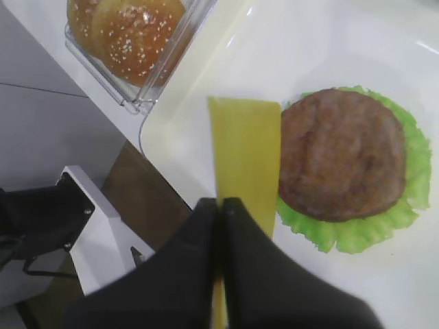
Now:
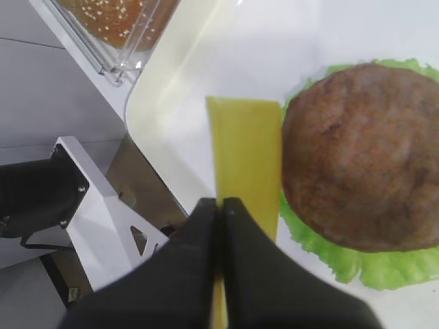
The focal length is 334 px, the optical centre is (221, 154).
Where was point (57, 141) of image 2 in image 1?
[64, 170]
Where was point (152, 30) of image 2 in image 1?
[164, 71]
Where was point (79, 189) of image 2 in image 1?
[85, 212]
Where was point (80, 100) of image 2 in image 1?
[66, 139]
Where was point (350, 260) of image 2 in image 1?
[328, 234]
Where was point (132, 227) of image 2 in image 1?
[132, 247]
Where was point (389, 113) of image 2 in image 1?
[345, 120]
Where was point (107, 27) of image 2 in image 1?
[129, 69]
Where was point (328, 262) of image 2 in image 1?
[312, 238]
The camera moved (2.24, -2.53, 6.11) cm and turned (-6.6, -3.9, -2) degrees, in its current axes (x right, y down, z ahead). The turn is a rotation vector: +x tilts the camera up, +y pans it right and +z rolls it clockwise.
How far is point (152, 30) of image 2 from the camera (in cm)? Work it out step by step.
Match in image 1: (164, 71)
Lens distortion: small
Without the rotation = (164, 71) rotated by (6.6, 3.9, 2) degrees = (189, 28)
Disparity in x = 189 - 152 = 37 px
Pixels from centre = 189 - 221 = -32 px
Depth = (focal length × move right - pixels from centre × move ahead) / disparity = (334 × 2.24 - (-32) × 6.11) / 37 = (748.16 - (-195.52)) / 37 = 943.68 / 37 = 25.5 cm
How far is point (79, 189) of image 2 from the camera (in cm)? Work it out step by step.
Match in image 1: (85, 212)
Lens distortion: small
Without the rotation = (85, 212) rotated by (6.6, 3.9, 2) degrees = (111, 168)
Disparity in x = 111 - 79 = 32 px
Pixels from centre = 111 - 221 = -110 px
Depth = (focal length × move right - pixels from centre × move ahead) / disparity = (334 × 2.24 - (-110) × 6.11) / 32 = (748.16 - (-672.1)) / 32 = 1420.26 / 32 = 44.4 cm
